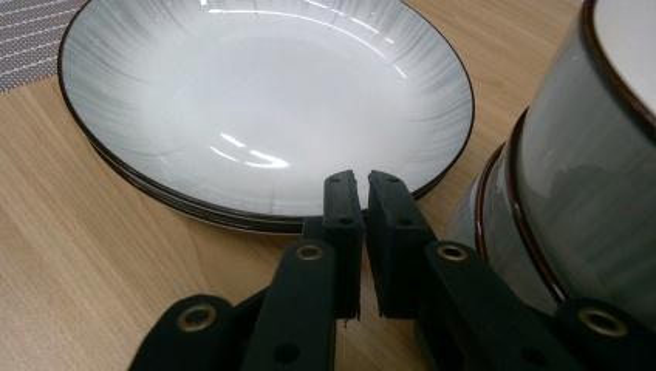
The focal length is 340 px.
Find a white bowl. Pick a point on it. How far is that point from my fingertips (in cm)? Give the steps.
Where the fingertips would meet: pixel (354, 204), depth: about 11.2 cm
White bowl: pixel (237, 98), depth: about 17.5 cm
Ahead = object depth - fingertip depth = 17.5 - 11.2 = 6.3 cm
Right of the fingertips: about -5.6 cm
Down from the fingertips: about -5.2 cm
Straight-line distance = sqrt(ahead^2 + right^2 + down^2) = sqrt(6.3^2 + (-5.6)^2 + (-5.2)^2) = 9.9 cm
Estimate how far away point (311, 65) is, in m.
0.200
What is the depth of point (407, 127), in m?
0.173
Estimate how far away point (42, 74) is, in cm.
17.3
